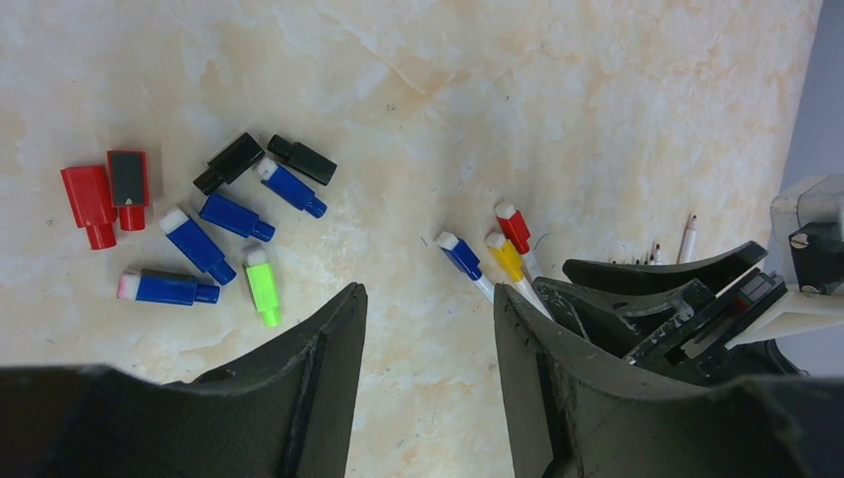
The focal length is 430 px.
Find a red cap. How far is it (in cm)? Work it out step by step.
Pixel: (86, 178)
Edge pixels: (82, 166), (102, 248)
Size in pixels = √((102 − 82)² + (248 − 166)²) = 84 px
Real size ≈ 3.3 cm
Depth = focal length × real size ÷ size in pixels = 430 × 3.3 ÷ 84 = 16.9 cm
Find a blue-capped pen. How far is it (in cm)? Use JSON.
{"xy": [452, 244], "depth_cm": 26.8}
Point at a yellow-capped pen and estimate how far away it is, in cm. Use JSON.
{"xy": [500, 244], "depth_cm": 29.0}
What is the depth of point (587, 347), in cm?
9.1
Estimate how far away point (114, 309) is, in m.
0.191
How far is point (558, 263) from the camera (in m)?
0.341
